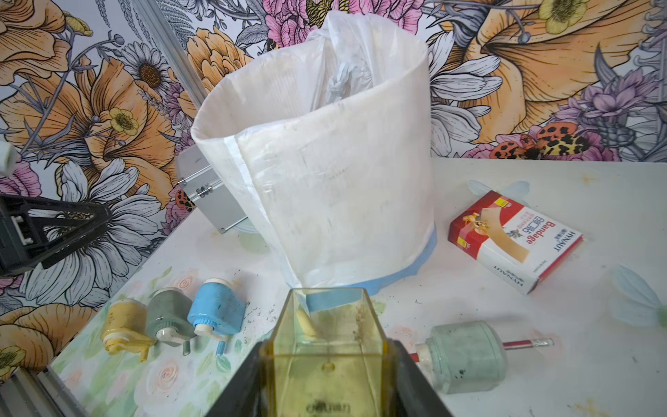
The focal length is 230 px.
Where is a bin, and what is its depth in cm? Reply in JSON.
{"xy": [343, 198], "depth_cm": 21.6}
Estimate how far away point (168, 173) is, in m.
0.672
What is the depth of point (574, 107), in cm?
41.0
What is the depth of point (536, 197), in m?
0.426
